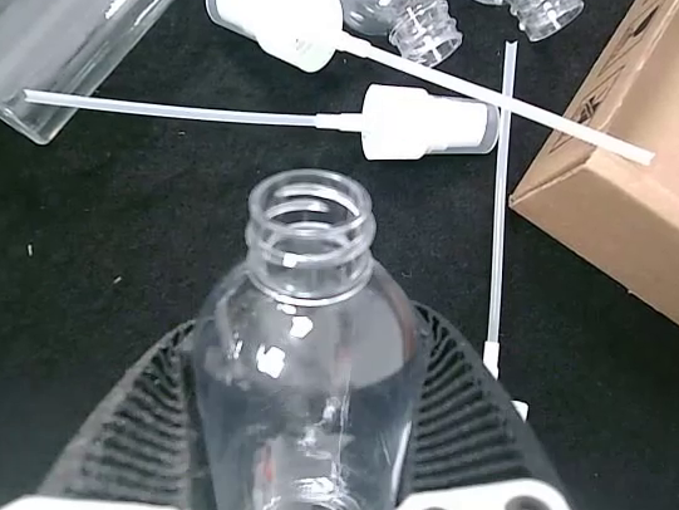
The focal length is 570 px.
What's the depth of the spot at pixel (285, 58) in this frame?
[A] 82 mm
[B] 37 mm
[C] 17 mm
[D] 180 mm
D
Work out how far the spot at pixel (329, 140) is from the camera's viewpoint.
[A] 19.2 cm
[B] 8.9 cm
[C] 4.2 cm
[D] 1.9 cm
A
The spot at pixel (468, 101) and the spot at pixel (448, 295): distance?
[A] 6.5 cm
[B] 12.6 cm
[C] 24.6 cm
A
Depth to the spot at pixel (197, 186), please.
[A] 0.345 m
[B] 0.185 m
B
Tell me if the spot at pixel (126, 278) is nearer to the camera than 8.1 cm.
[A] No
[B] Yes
A
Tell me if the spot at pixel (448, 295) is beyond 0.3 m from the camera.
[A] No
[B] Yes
A
